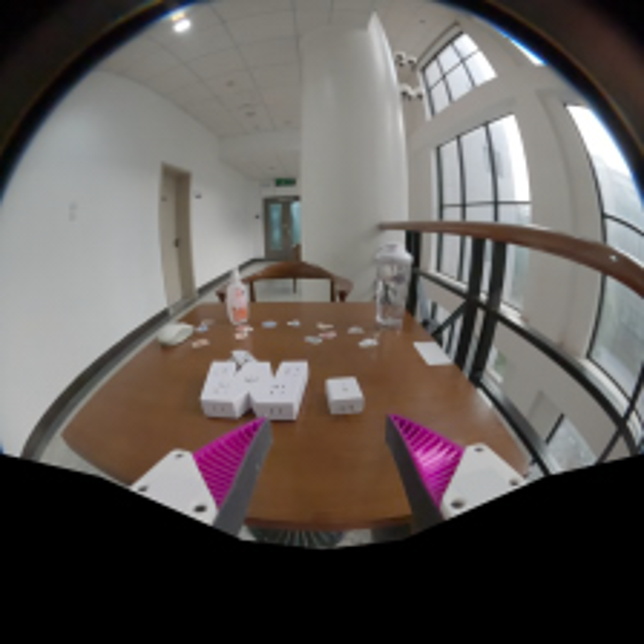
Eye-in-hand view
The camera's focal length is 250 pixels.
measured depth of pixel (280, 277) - 1.3 metres.
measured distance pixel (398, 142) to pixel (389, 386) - 1.9 metres.
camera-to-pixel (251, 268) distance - 6.0 metres.
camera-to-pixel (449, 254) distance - 5.4 metres.
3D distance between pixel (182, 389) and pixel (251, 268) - 6.0 metres.
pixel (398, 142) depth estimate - 1.5 metres.
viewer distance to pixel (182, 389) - 0.4 metres.
